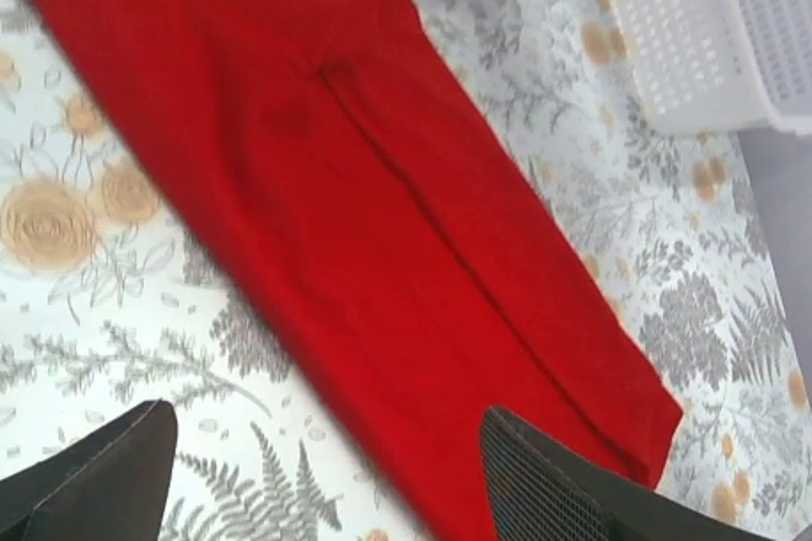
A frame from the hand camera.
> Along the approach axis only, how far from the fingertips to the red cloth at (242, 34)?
0.258m.
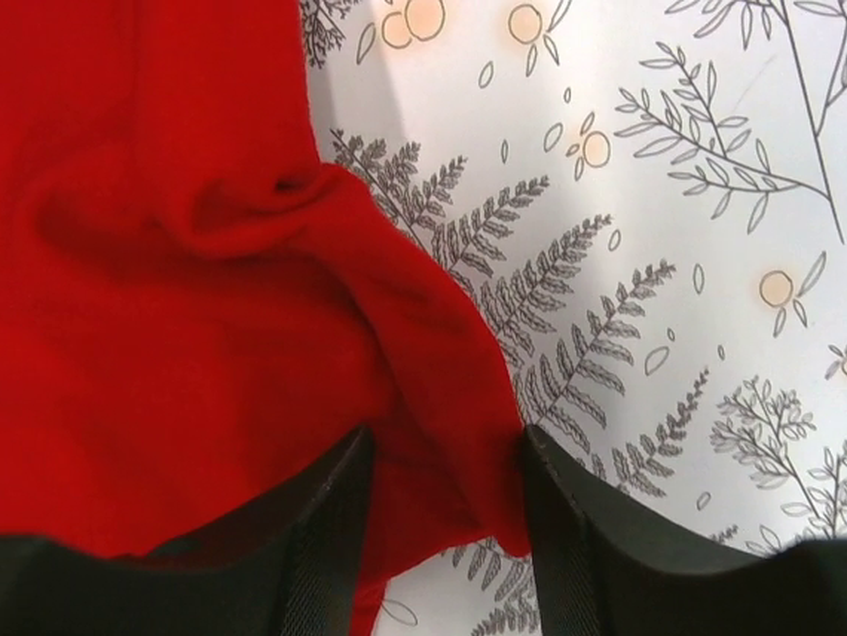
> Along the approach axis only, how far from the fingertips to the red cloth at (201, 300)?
0.013m.
